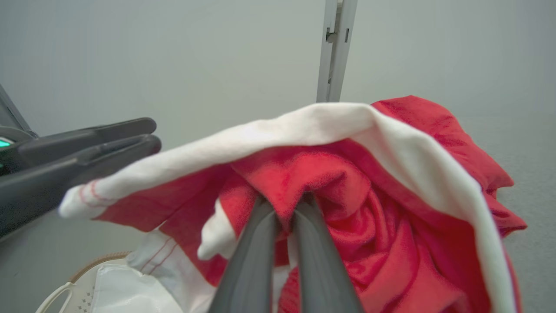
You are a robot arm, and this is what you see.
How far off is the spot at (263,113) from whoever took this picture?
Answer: It's roughly 70.3 cm from the lens.
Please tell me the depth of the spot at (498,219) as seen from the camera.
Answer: Looks like 20.7 cm.
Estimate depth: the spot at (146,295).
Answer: Around 43.8 cm.
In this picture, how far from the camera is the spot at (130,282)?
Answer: Estimated at 43.1 cm.
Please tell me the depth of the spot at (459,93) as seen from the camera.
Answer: Roughly 71.7 cm from the viewpoint.
